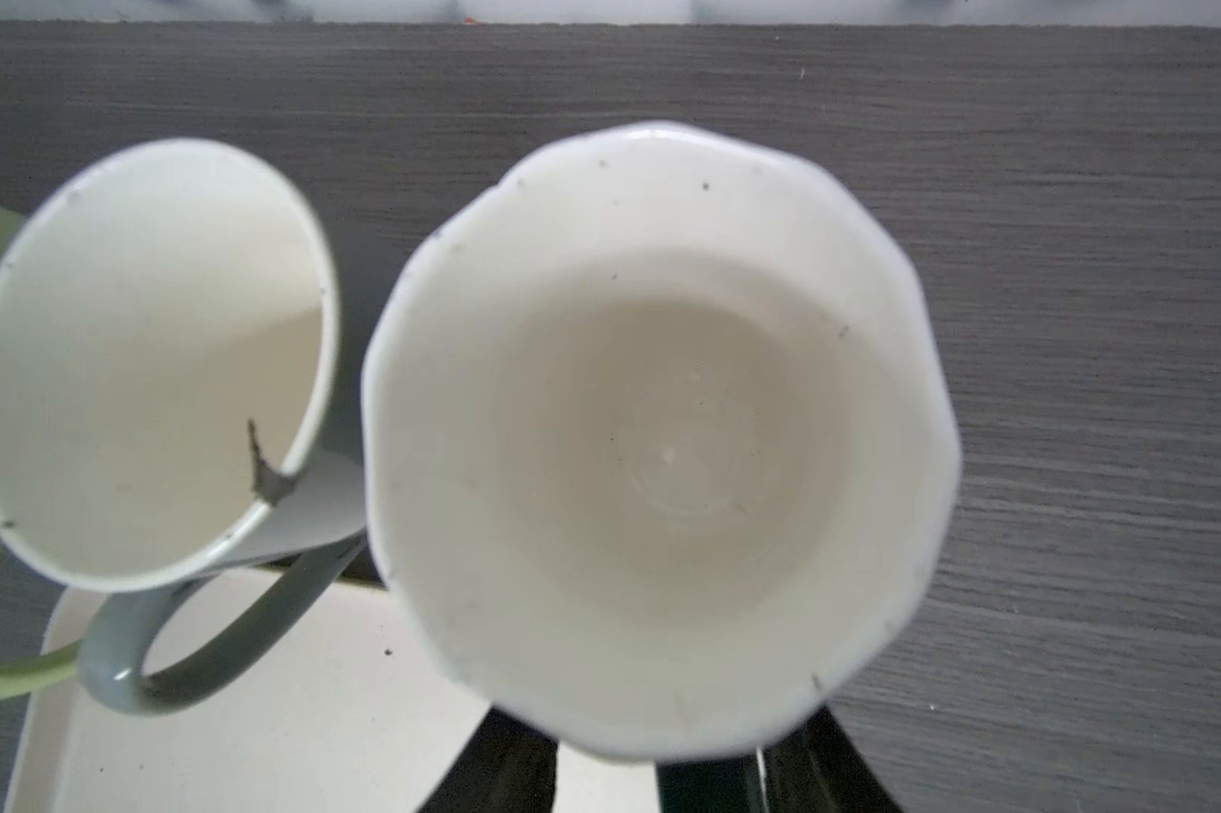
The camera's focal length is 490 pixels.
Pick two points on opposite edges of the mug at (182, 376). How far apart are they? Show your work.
Actual size ~ 11.2 cm
Opposite edges: (140, 712), (213, 141)
Size in the image = sqrt((213 - 140)**2 + (712 - 141)**2) = 576 px
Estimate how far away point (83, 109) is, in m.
0.240
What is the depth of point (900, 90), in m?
0.193
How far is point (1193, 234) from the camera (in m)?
0.172
